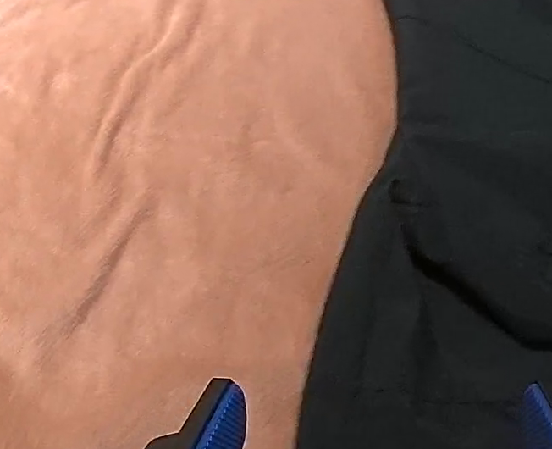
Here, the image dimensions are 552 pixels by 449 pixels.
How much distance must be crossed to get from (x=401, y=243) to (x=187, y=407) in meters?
0.098

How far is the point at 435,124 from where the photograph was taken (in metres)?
0.230

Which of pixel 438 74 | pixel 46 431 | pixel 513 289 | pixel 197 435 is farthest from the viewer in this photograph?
pixel 438 74

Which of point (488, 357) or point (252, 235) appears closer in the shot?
point (488, 357)

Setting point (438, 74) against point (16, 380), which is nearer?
point (16, 380)

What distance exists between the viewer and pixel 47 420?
0.505 feet

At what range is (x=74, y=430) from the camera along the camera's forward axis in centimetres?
15.3

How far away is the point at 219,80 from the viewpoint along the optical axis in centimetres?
25.6

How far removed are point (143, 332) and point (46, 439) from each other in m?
0.051

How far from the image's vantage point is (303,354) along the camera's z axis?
176mm

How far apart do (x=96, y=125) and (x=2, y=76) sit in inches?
2.96

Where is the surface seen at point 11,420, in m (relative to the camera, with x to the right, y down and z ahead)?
(-0.093, 0.063, 0.152)

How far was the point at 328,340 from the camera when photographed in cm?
17.1

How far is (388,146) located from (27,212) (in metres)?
0.165

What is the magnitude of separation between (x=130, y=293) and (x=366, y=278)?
0.086 metres

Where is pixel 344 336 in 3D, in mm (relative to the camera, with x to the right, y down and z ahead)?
(22, 38, 171)

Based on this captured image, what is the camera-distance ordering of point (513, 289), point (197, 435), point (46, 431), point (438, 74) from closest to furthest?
point (197, 435) → point (46, 431) → point (513, 289) → point (438, 74)

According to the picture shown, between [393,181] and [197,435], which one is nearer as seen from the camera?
[197,435]

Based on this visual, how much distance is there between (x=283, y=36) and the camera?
0.284 metres

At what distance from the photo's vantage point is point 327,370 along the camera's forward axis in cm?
16.4

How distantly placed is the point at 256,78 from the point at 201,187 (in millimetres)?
76

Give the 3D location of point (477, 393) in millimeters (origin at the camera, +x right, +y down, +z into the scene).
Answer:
(68, 58, 163)

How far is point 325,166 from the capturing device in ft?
0.752
